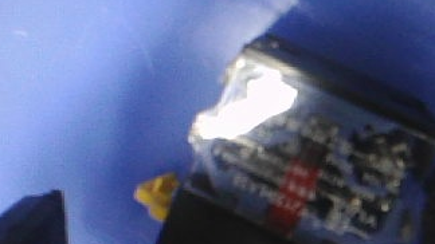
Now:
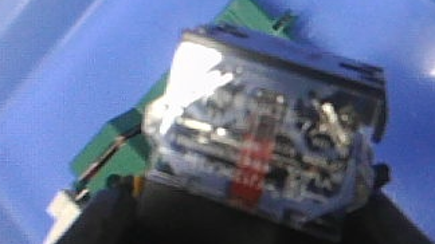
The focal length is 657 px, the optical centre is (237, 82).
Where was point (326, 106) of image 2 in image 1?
moved
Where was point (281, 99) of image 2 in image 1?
moved
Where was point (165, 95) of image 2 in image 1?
moved
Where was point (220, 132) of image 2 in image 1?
moved
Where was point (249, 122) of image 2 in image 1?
moved
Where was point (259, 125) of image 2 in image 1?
moved
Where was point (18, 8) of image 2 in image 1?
out of view
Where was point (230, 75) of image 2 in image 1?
moved
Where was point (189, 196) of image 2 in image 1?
moved
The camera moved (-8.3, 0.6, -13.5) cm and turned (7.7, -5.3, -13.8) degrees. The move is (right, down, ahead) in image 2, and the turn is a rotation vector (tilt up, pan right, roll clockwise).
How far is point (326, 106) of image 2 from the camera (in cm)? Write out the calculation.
In image 1: it moved, so can't triangulate
Estimated depth ≈ 10.5 cm
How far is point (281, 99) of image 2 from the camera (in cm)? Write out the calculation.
In image 1: it moved, so can't triangulate
Estimated depth ≈ 10.6 cm
